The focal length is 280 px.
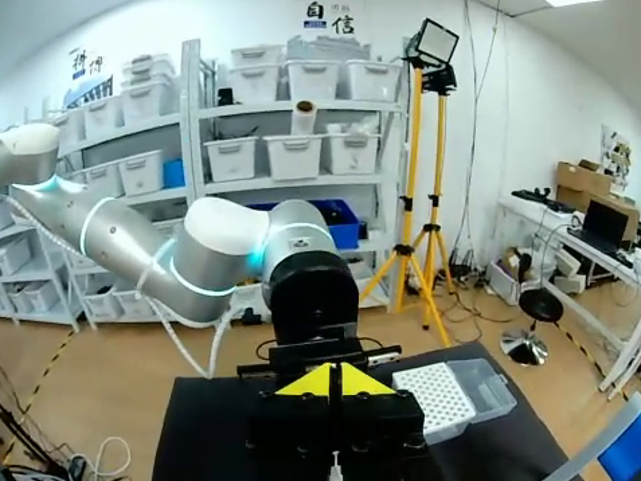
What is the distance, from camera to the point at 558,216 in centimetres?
140.5

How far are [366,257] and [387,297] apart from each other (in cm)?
37.8

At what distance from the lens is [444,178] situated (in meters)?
2.12

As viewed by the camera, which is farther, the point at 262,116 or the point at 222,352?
the point at 262,116

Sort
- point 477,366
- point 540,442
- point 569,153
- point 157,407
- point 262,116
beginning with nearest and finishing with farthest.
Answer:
point 540,442, point 477,366, point 157,407, point 262,116, point 569,153

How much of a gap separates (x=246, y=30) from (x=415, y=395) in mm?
2234

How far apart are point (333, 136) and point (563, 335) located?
83.85 inches

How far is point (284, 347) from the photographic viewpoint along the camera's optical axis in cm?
20.2

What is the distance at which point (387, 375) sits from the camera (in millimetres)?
497

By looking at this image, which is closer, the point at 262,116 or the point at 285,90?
the point at 285,90

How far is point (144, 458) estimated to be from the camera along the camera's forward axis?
824mm

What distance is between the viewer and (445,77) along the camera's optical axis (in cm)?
137.1

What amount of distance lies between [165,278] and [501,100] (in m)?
2.74

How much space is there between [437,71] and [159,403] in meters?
2.47

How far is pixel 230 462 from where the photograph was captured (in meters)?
0.32

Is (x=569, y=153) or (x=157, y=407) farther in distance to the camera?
(x=569, y=153)

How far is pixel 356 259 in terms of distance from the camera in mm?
2123

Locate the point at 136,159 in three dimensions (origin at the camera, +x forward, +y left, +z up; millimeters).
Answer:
(1278, 1013, 465)

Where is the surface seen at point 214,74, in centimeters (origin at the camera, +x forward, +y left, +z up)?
(161.2, 73.7, 114.8)

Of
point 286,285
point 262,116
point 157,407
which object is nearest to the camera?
point 286,285

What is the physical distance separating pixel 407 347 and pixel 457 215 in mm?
1269

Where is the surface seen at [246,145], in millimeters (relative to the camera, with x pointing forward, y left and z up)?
(1424, 396, 508)

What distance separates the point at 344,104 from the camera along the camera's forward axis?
137.5 cm
